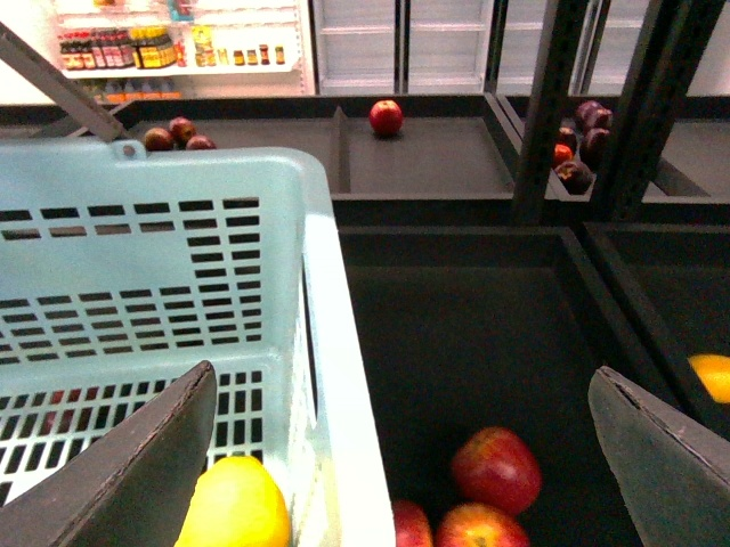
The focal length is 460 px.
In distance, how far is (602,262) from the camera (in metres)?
0.707

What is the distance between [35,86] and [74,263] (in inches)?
4.84

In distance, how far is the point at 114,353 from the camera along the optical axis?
377 millimetres

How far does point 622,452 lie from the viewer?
0.289 feet

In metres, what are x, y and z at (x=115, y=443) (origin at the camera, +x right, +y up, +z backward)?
(-0.040, -0.026, -0.072)

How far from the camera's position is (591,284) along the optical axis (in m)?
0.670

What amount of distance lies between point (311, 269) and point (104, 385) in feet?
0.853

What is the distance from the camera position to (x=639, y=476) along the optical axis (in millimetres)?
84

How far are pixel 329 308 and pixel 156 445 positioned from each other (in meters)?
0.127

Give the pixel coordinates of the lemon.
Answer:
(234, 506)

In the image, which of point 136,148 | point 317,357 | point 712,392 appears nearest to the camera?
point 317,357

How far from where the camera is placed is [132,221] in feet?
1.018

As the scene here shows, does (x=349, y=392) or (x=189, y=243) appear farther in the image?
(x=189, y=243)

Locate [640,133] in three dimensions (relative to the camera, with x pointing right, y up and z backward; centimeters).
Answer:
(42.4, 22.4, -69.4)

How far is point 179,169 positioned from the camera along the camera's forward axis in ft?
0.969

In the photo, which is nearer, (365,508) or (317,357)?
(365,508)

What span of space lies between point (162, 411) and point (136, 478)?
0.041 feet

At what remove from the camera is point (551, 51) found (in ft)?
2.071
